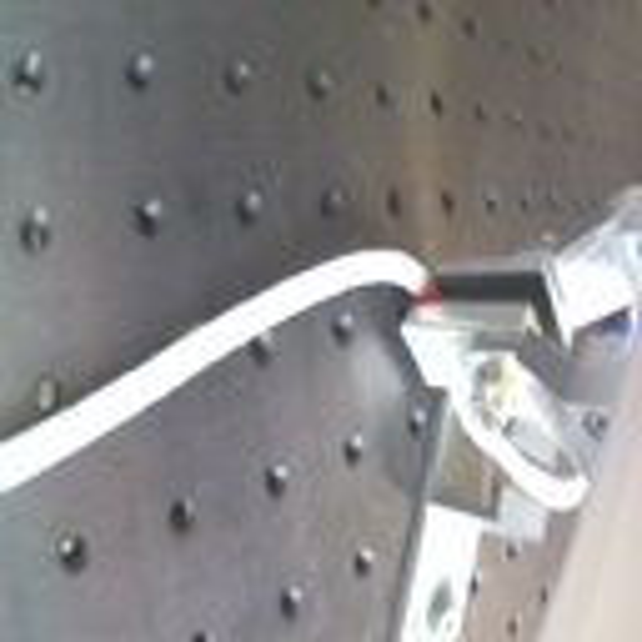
1. Does the camera see the surface at 203,559 at a greater distance than the surface at 448,524?
Nope.
2. Does the camera see the surface at 343,448 at a greater distance than the surface at 127,107?
Yep.
3. Does the camera see the surface at 17,137 at a greater distance than the surface at 248,604?
Nope.
4. Find the distance between the surface at 564,152 and the camera. [inches] No need to be exact.
Roughly 9 inches.
5. So how far is the surface at 564,152 from the surface at 127,107? [inches] No need to be exact.
Roughly 8 inches.
